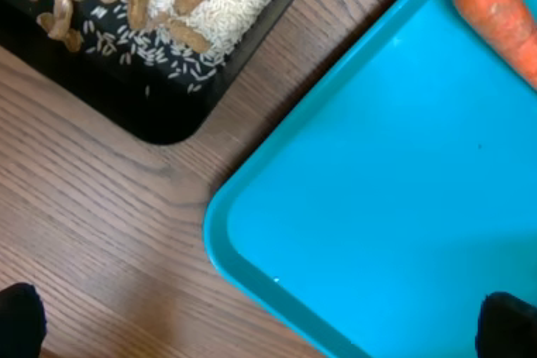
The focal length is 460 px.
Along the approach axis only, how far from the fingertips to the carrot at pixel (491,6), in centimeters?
17.9 cm
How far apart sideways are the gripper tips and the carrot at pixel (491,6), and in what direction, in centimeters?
12.1 cm to the right
